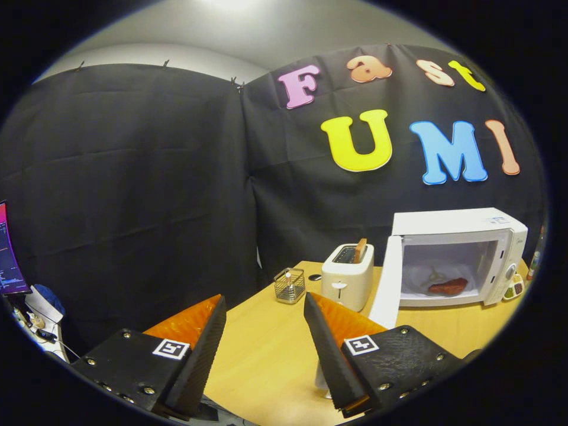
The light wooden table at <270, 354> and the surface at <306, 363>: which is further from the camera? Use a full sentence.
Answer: Of the light wooden table at <270, 354> and the surface at <306, 363>, the more distant from the viewpoint is the light wooden table at <270, 354>.
